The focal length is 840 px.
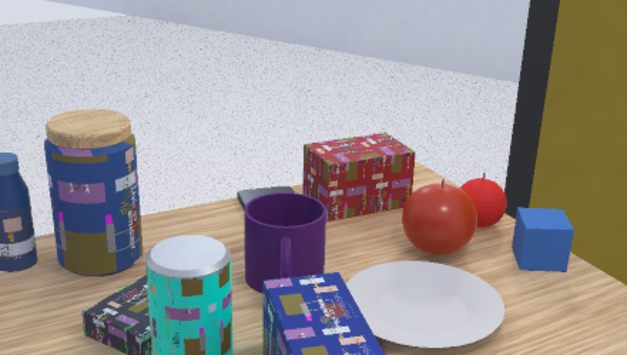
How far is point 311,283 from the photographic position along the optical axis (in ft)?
2.310

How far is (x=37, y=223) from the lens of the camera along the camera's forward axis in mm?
2680

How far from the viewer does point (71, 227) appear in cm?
83.2

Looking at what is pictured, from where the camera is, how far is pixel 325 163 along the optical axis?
966mm

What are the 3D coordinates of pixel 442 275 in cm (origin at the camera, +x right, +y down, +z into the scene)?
(13.3, 10.2, 85.4)

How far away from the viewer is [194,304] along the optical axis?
63.9 centimetres

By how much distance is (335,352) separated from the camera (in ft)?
2.007

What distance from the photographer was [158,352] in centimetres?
66.7

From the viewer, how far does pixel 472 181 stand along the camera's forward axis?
972 millimetres

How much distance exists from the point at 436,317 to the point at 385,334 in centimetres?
7.0

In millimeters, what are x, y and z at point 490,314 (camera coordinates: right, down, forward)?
(169, 131, 786)

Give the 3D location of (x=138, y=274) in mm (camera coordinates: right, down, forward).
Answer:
(-179, 100, 865)

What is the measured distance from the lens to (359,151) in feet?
3.271
